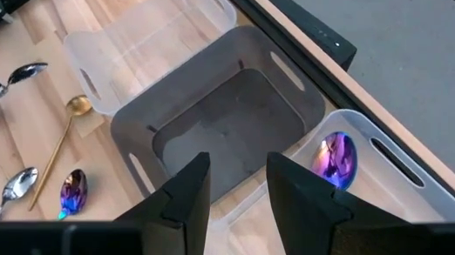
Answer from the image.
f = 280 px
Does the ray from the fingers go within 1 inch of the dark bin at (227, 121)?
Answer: No
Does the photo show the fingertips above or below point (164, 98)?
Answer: In the photo, the fingertips are below point (164, 98).
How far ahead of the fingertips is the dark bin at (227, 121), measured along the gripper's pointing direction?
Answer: Something like 0.242 metres.
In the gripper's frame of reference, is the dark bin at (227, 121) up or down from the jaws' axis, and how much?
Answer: Go 0.082 metres down.
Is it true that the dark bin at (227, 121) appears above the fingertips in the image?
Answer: Yes.
